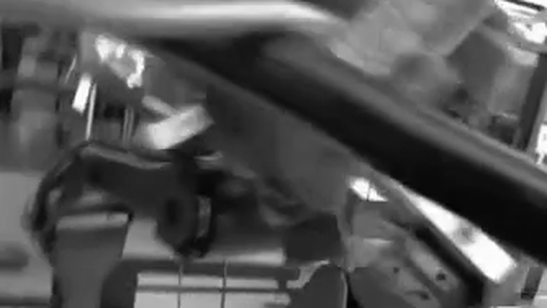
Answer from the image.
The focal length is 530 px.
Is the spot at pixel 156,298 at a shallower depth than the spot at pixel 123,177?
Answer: no
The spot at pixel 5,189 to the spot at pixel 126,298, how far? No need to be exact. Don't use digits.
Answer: fifty centimetres
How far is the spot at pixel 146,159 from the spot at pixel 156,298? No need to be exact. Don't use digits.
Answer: two hundred fifty centimetres
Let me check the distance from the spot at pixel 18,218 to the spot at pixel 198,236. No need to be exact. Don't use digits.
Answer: ninety-three centimetres
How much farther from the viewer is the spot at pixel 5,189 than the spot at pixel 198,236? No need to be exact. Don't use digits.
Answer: ninety-four centimetres
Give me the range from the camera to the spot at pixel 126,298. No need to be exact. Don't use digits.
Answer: ninety-two centimetres
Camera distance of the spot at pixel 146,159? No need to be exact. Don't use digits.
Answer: thirty-eight centimetres
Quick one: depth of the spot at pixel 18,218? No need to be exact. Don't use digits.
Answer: one hundred eight centimetres
